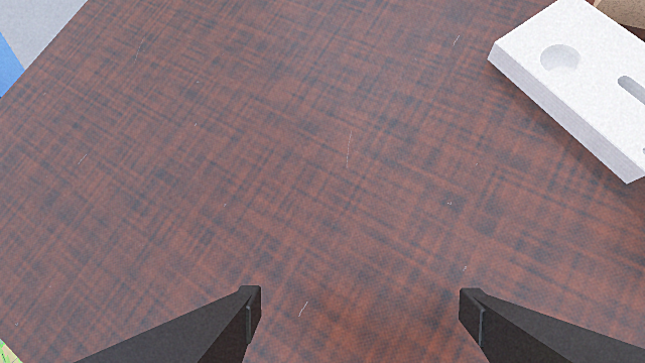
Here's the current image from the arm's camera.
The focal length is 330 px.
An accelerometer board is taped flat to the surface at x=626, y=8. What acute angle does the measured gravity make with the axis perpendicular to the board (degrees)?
90
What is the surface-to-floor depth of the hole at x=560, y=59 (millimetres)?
5
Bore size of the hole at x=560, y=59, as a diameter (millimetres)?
19
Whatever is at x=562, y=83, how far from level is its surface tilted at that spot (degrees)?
0
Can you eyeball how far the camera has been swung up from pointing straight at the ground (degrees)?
21
